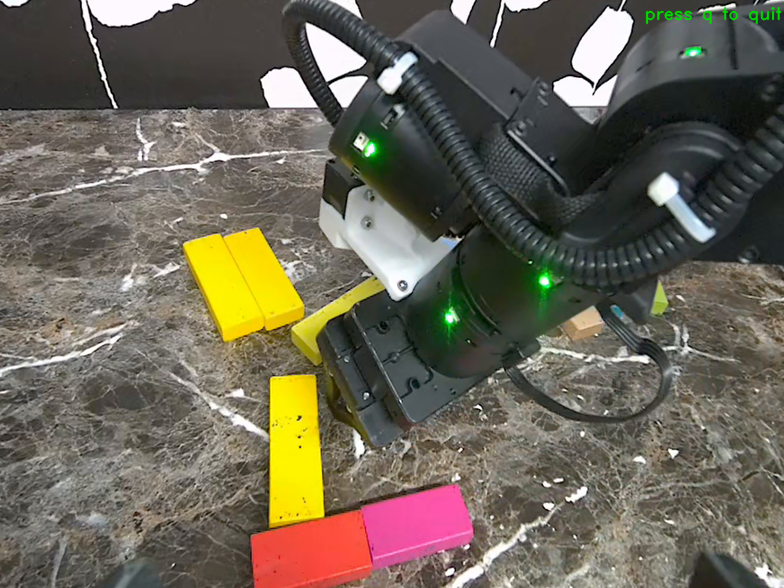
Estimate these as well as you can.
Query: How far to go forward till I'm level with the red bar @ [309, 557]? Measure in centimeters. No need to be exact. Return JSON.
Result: {"estimate_cm": 13}
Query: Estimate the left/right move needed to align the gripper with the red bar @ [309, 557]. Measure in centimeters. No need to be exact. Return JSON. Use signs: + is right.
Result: {"right_cm": -6}
